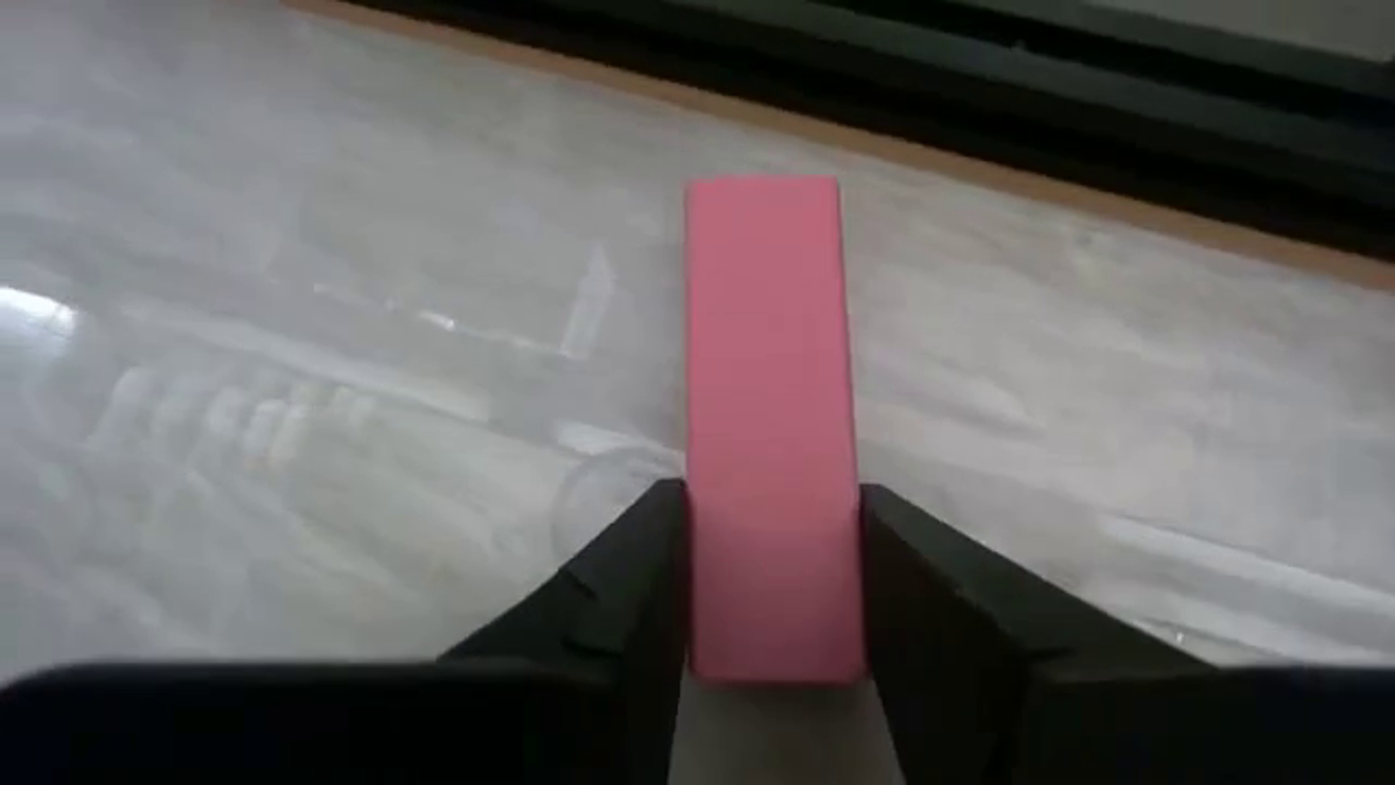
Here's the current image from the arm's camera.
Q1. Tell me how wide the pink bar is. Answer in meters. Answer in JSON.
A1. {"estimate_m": 0.023}

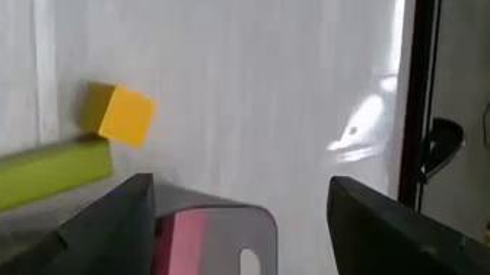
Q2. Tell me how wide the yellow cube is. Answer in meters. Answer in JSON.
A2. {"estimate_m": 0.032}

